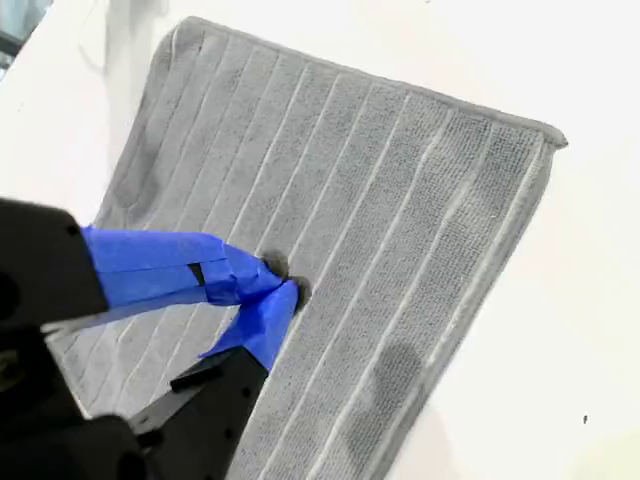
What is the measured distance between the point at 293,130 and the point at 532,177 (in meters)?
0.129

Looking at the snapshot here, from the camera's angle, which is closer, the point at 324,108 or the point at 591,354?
the point at 591,354

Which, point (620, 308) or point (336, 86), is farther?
point (336, 86)

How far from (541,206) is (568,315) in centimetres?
4.5

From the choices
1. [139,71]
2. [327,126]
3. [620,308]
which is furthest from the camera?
[139,71]

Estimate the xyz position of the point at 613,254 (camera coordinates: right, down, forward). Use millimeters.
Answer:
(111, 6, 174)

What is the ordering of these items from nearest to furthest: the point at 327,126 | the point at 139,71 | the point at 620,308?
the point at 620,308 < the point at 327,126 < the point at 139,71

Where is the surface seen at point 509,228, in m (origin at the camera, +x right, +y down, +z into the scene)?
(0.077, -0.004, 0.189)

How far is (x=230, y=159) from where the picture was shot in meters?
0.274

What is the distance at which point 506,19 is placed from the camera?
0.677ft

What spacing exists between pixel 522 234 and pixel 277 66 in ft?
0.554

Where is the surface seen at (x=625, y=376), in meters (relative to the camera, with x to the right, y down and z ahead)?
(0.111, 0.050, 0.166)

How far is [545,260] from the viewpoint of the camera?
0.184 m

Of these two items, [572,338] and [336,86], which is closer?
[572,338]

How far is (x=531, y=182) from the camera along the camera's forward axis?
0.187 m

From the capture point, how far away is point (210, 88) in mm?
292

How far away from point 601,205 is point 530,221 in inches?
1.02

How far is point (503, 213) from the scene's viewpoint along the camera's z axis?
191 mm

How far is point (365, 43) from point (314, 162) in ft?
0.227

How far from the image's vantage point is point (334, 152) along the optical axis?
0.238 meters

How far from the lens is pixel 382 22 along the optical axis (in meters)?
0.240

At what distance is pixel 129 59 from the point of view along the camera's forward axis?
0.347 metres
